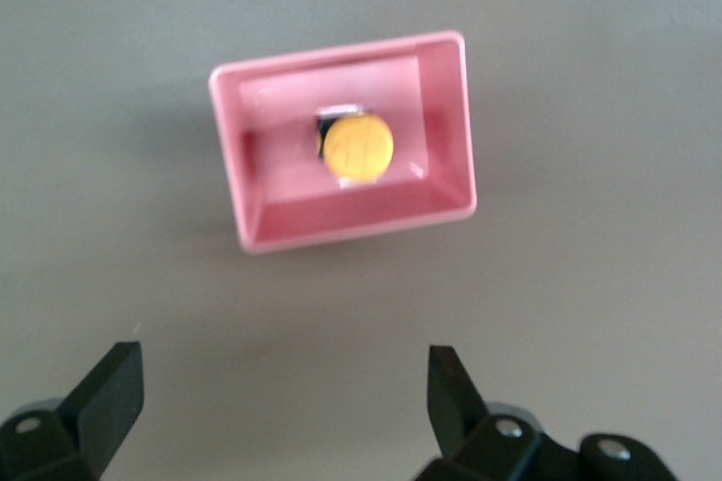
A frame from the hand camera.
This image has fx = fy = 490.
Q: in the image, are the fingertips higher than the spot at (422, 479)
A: Yes.
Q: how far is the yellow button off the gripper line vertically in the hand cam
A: Offset is 67 mm up.
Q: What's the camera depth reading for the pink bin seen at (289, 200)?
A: I'd say 356 mm.
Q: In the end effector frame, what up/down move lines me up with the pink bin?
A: Move 23 mm up.
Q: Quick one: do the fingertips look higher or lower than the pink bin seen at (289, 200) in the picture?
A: In the picture, the fingertips appear lower than the pink bin seen at (289, 200).
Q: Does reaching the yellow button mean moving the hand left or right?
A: It's right for the yellow button.
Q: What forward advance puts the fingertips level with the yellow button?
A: 114 mm ahead.
